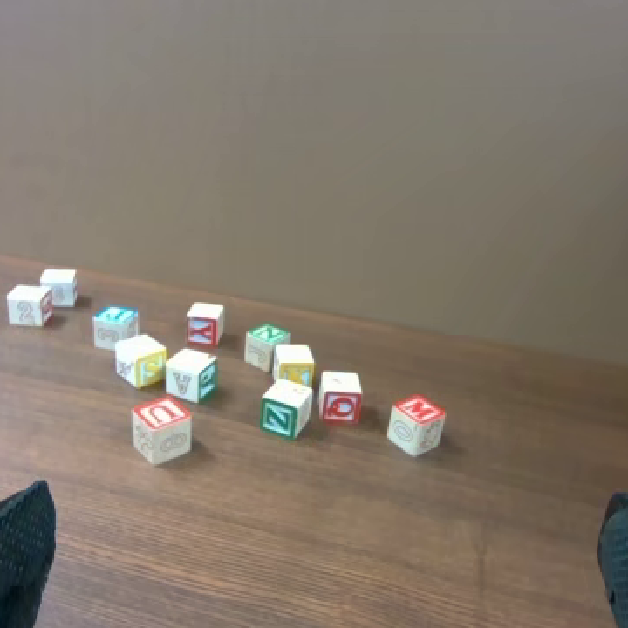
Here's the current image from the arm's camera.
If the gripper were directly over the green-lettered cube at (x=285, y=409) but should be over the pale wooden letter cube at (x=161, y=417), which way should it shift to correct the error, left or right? left
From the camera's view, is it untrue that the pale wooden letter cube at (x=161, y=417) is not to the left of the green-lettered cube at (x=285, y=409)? yes
